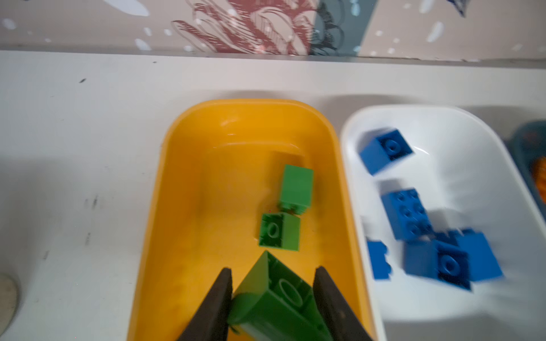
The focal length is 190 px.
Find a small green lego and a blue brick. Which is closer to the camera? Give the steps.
Small green lego: at (279, 228), depth ≈ 19.1 cm
Blue brick: at (435, 259), depth ≈ 16.8 cm
Compare the depths: 16.8 < 19.1
Answer: blue brick
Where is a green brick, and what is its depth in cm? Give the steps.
Pixel: (296, 192)
Endpoints: (281, 187), (311, 192)
Span in pixels = sqrt((311 - 281)^2 + (192 - 187)^2) = 30 px
True span ≈ 3.1 cm
Depth = focal length * true span / span in pixels = 190 * 3.1 / 30 = 19.6 cm
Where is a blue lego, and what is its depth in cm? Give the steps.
Pixel: (387, 148)
Endpoints: (376, 136), (391, 163)
Span in pixels = sqrt((391 - 376)^2 + (163 - 136)^2) = 31 px
True span ≈ 3.1 cm
Depth = focal length * true span / span in pixels = 190 * 3.1 / 31 = 19.0 cm
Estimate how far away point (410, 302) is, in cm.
19.4
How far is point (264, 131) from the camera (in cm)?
23.0
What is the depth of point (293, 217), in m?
0.20
